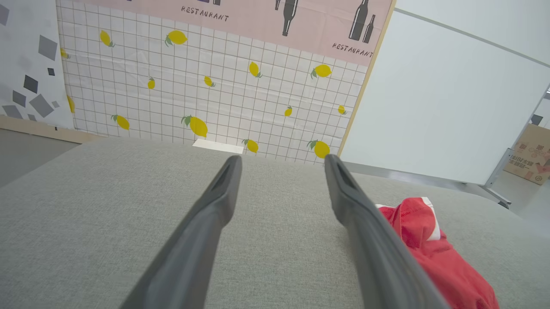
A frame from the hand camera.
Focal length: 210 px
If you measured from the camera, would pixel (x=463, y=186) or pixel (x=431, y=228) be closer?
Pixel (x=431, y=228).
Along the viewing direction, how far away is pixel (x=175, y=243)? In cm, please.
Around 6.2 cm.
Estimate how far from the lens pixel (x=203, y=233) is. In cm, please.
Around 6.8 cm.
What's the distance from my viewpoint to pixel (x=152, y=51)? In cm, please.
Around 81.1 cm.
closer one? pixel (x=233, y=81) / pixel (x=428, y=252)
Pixel (x=428, y=252).
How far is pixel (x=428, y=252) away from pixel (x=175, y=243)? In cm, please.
Around 31.4 cm.
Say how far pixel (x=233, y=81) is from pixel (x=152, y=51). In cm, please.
Around 32.9 cm.
